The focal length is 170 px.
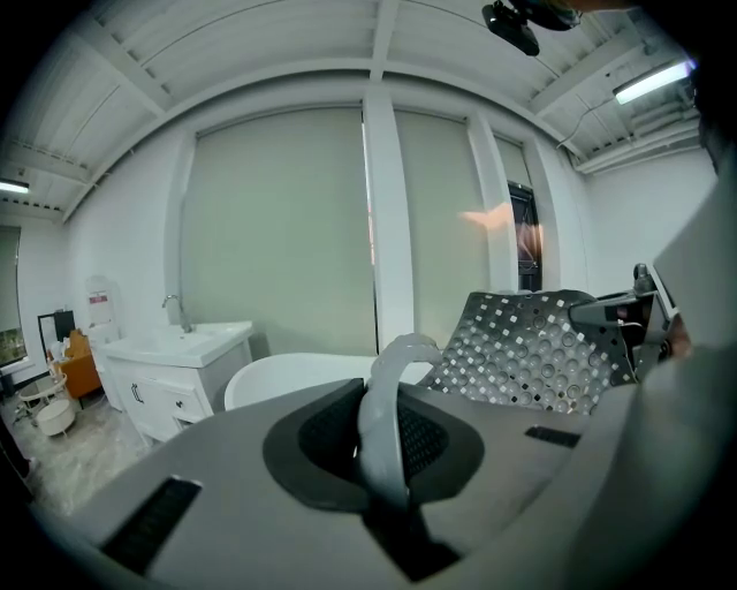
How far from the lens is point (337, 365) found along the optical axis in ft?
3.321

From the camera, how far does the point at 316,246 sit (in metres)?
1.148

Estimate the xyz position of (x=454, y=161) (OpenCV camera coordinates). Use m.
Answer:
(0.742, -1.158, 1.205)

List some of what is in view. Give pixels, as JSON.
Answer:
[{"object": "mat", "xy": [537, 357]}]

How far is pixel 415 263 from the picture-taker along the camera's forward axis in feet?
4.066

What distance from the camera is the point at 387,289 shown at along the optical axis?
3.521ft

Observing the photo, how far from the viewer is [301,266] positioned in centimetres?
114.8

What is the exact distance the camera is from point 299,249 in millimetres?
1137

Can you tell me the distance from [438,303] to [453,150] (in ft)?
4.499

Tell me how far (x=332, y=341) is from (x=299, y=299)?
379mm

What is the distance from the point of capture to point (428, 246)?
124.0cm

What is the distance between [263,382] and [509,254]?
181.2cm

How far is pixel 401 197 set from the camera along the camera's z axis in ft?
3.407

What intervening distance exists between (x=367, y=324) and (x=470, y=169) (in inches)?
63.38

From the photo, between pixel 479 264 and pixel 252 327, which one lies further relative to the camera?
pixel 479 264

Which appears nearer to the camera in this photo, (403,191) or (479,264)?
(403,191)

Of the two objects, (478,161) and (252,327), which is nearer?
(252,327)

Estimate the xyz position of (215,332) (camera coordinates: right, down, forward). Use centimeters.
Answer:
(-93.5, 22.7, 85.9)
